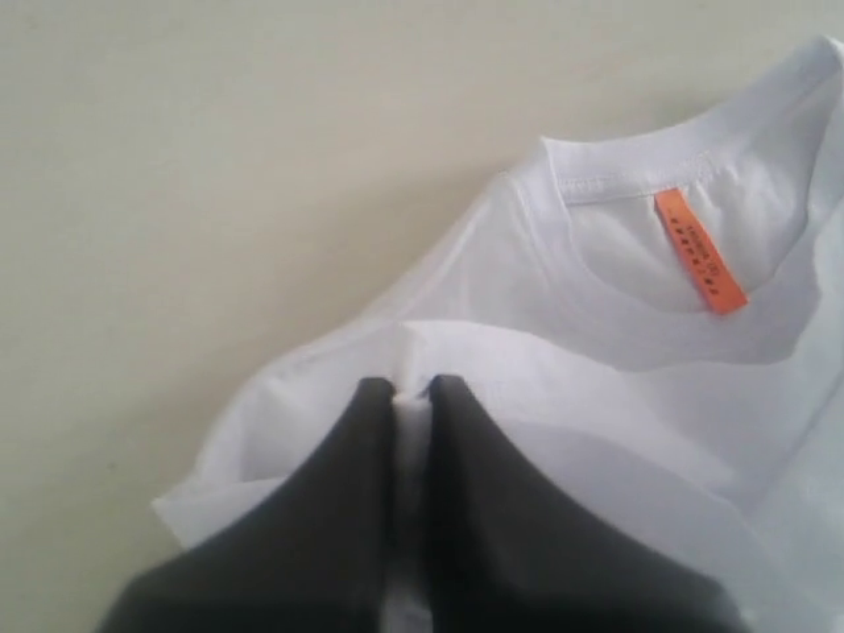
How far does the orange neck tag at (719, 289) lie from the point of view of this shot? 26.8 cm
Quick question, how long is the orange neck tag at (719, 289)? 5.7 cm
